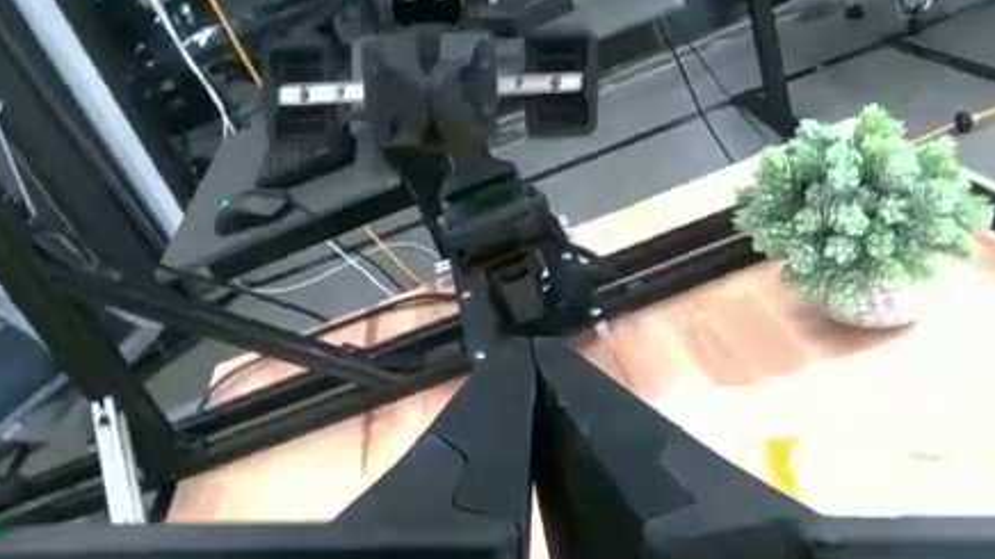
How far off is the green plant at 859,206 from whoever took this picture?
Approx. 18 in
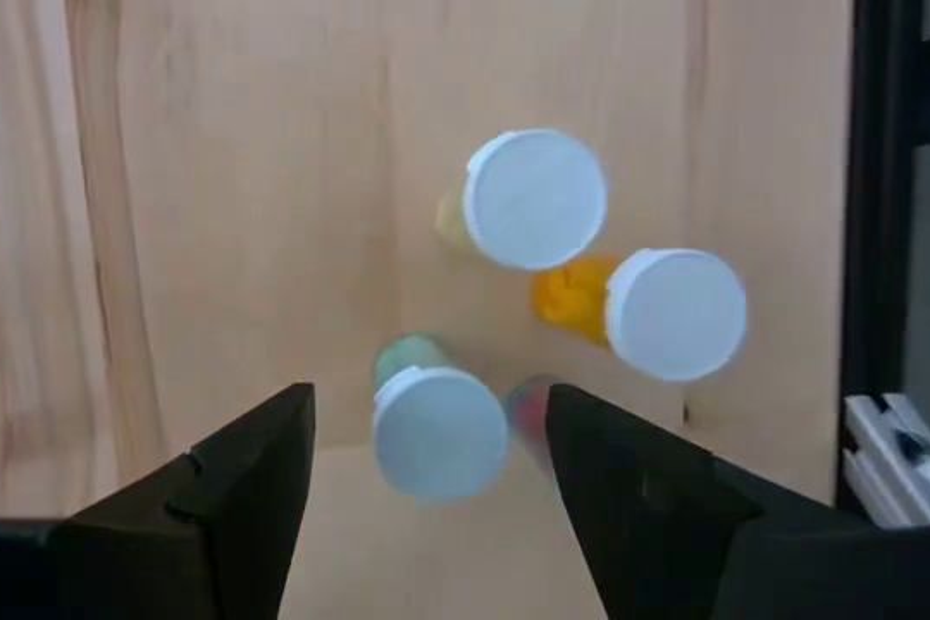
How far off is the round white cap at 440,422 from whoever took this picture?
Approx. 5 in
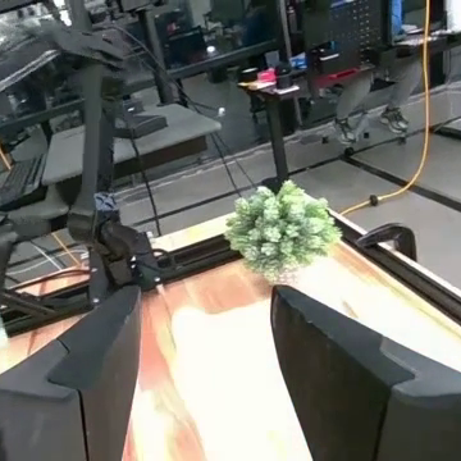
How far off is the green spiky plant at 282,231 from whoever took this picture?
Approx. 21 in
